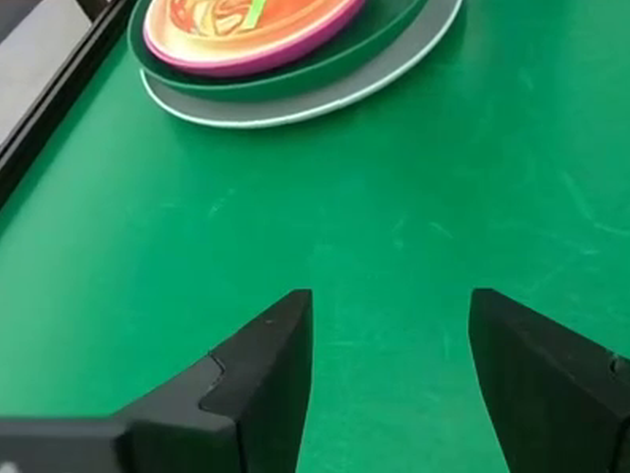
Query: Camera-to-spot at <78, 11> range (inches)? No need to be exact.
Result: 103
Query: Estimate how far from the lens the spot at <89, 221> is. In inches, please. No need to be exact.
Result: 14
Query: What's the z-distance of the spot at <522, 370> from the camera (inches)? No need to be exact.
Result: 3
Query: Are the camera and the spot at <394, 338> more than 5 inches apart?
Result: yes
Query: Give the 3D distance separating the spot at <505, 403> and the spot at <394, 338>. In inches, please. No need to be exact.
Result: 6
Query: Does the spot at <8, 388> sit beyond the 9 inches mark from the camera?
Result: yes
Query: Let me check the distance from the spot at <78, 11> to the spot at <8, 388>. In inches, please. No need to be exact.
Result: 110
